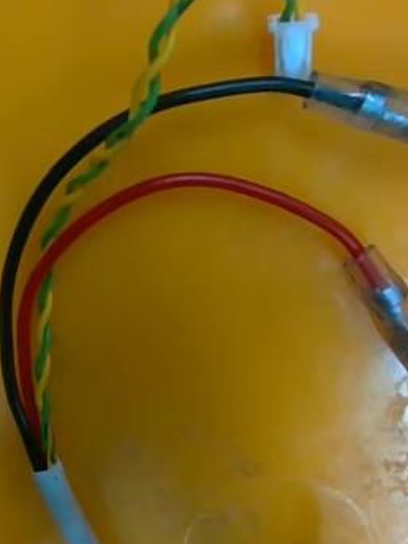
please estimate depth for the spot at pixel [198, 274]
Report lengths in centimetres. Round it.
9 centimetres.

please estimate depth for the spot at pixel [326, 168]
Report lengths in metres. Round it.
Its depth is about 0.09 metres.

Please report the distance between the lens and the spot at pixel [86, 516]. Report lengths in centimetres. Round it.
Close to 10 centimetres.

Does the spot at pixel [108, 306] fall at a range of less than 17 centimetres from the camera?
Yes.

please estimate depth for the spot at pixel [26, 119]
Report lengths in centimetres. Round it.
8 centimetres.

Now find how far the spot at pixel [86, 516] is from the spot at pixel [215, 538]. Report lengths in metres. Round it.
The distance is about 0.02 metres.

